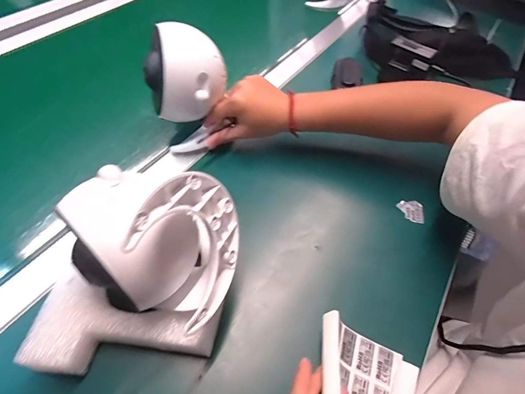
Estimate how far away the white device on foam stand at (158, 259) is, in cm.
24.9
